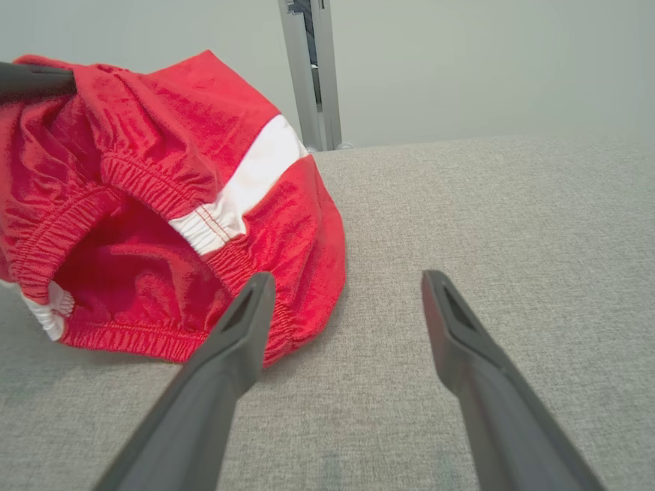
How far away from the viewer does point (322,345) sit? 0.204 m
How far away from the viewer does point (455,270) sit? 0.238 m
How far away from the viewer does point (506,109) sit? 0.680 m
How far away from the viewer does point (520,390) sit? 0.068 m
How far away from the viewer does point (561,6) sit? 0.574 m
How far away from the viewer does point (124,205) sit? 0.199 m
